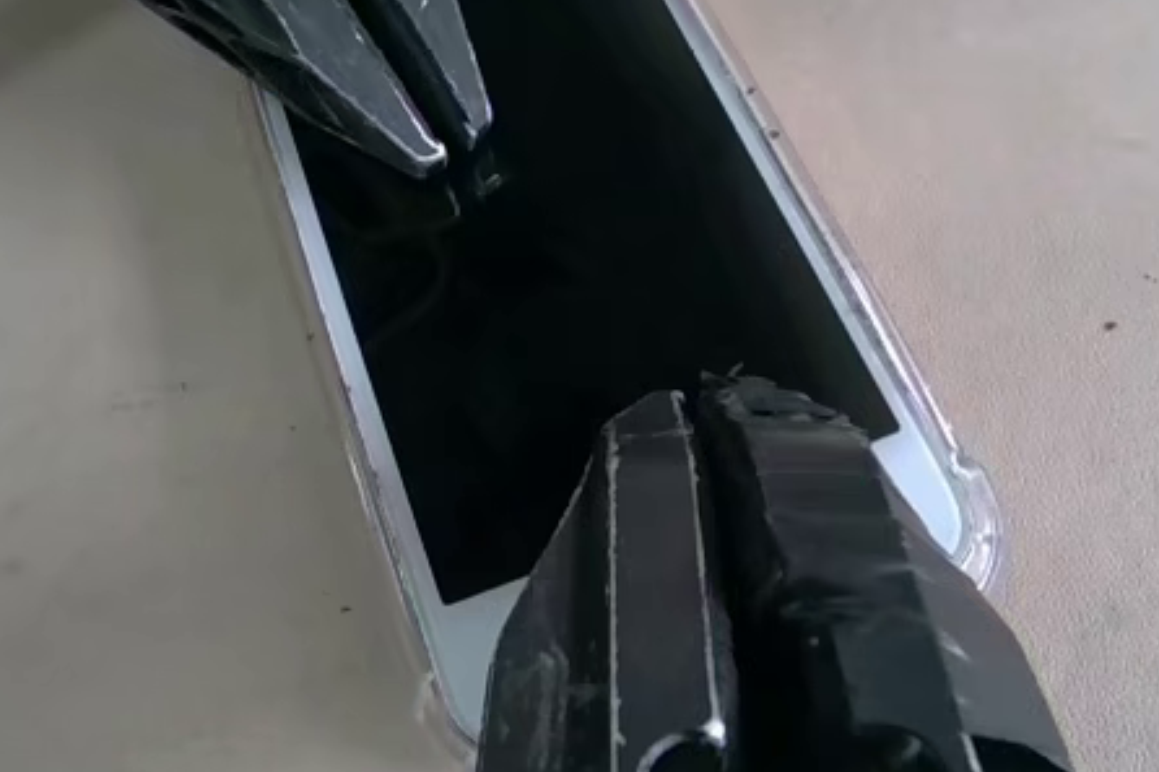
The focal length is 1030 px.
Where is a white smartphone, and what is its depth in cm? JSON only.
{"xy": [648, 248], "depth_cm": 11.2}
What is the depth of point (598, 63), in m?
0.122
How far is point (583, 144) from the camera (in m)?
0.117
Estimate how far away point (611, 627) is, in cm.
6.0
